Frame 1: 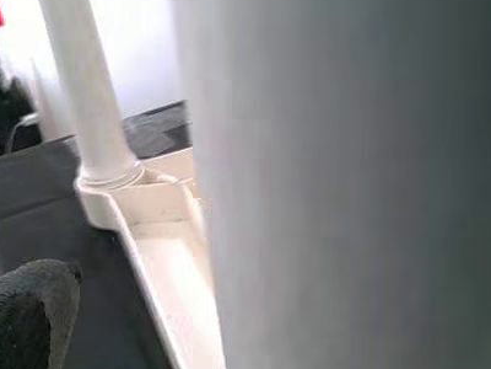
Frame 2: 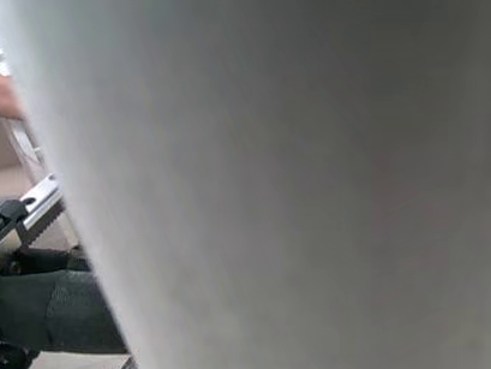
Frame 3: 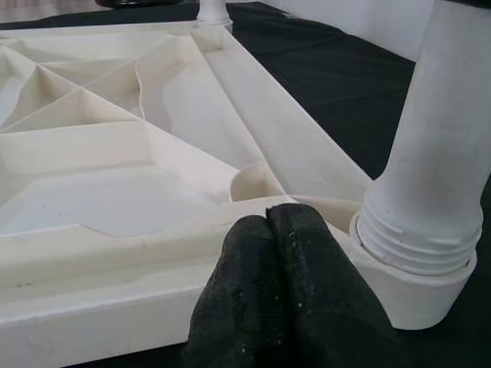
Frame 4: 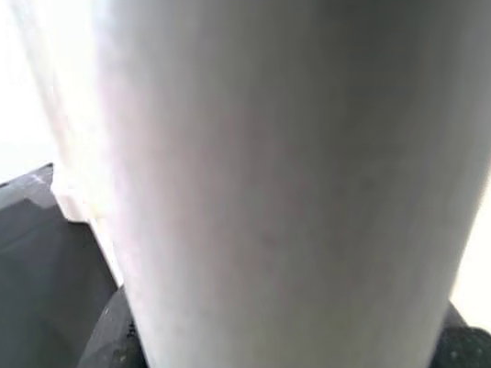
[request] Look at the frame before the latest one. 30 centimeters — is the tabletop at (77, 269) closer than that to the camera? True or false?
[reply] True.
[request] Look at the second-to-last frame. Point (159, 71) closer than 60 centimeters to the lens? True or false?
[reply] True.
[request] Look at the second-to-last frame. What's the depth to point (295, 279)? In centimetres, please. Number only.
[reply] 6.7
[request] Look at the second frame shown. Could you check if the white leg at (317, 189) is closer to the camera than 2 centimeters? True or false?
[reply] False.
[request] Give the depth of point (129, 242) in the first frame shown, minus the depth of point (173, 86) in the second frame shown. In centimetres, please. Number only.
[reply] 28.2
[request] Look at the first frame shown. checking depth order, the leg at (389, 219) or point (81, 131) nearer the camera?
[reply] leg at (389, 219)
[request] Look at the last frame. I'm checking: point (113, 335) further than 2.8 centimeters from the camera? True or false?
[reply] True.
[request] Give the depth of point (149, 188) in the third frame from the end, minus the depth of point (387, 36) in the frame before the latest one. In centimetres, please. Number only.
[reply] -51.3
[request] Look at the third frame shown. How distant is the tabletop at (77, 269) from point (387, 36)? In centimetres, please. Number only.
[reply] 53.9
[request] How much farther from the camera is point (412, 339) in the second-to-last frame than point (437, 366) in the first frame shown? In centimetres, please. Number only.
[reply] 10.4
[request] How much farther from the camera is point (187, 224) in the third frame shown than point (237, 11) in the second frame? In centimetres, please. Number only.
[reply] 12.7
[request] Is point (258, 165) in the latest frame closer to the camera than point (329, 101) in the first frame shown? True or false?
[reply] True.
